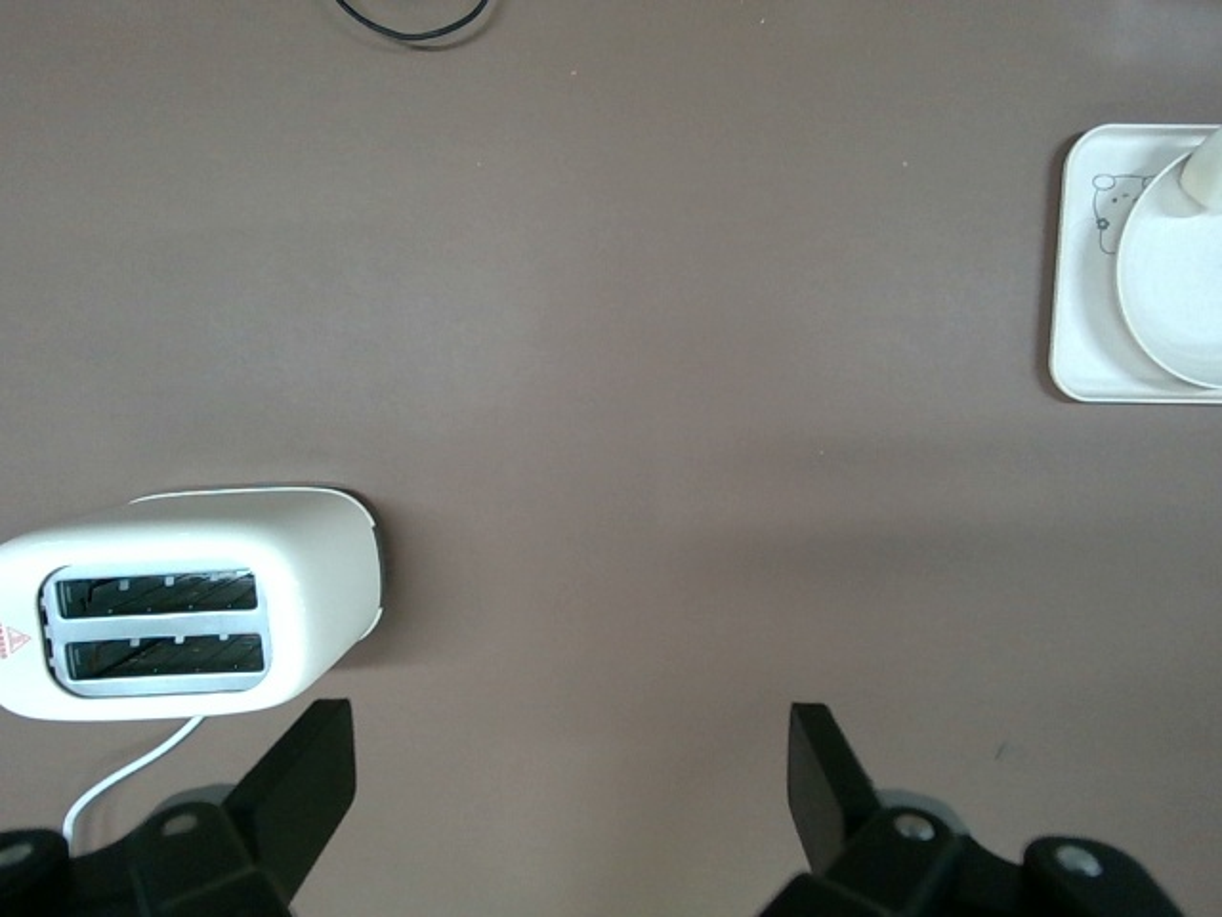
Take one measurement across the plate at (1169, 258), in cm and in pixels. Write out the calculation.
True size ~ 16.5 cm
Opposite edges: (1169, 167), (1169, 371)
Size in pixels = 371 - 167 = 204 px
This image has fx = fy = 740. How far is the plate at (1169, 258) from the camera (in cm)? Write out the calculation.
Distance = focal length * true size / size in pixels = 740 * 16.5 / 204 = 59.9 cm
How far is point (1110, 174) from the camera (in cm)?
59.6
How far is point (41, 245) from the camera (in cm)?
59.9
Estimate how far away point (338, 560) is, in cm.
53.6
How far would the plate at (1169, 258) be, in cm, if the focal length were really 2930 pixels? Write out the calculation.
Distance = focal length * true size / size in pixels = 2930 * 16.5 / 204 = 237.0 cm
